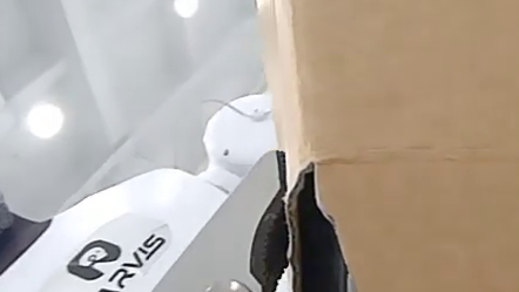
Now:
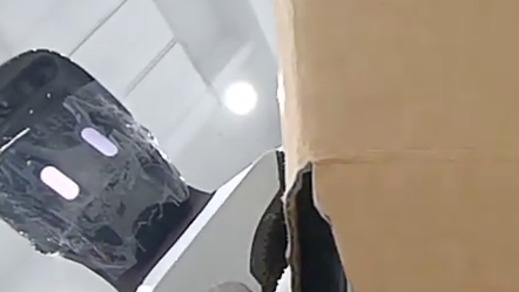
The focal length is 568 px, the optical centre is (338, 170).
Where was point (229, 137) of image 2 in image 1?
[27, 162]
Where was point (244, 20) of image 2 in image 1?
[61, 37]
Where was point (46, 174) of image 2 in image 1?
out of view
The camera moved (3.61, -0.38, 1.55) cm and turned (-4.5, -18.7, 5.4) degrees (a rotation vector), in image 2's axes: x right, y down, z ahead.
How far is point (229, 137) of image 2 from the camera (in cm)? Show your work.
Match in image 1: (27, 162)
Lens distortion: small
Without the rotation = (27, 162) rotated by (4.5, 18.7, -5.4) degrees = (236, 138)
Parallax in x = 236 - 229 = 7 px, too small to triangulate
Depth by eye ~ 474.0 cm
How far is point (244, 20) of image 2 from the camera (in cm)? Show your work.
Match in image 1: (61, 37)
Lens distortion: small
Without the rotation = (61, 37) rotated by (4.5, 18.7, -5.4) degrees = (250, 21)
Parallax in x = 250 - 244 = 6 px, too small to triangulate
Depth by eye ~ 459.0 cm
